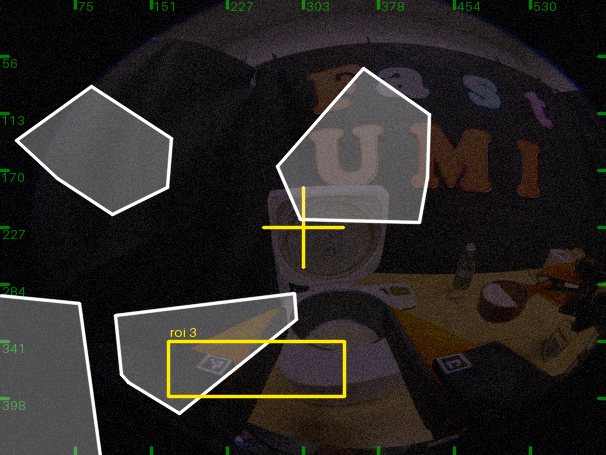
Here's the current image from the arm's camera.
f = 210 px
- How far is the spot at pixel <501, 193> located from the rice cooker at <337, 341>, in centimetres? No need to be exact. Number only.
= 85
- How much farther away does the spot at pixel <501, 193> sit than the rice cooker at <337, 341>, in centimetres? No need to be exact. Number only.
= 12
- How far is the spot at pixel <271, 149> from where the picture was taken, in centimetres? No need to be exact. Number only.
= 96
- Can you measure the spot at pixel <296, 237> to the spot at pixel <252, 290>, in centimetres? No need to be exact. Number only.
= 67
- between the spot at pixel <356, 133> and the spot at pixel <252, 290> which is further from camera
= spot at pixel <252, 290>
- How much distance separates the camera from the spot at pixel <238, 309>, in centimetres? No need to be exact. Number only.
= 83
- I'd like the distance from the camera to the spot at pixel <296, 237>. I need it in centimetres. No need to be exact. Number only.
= 41
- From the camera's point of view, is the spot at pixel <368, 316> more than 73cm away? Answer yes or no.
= no
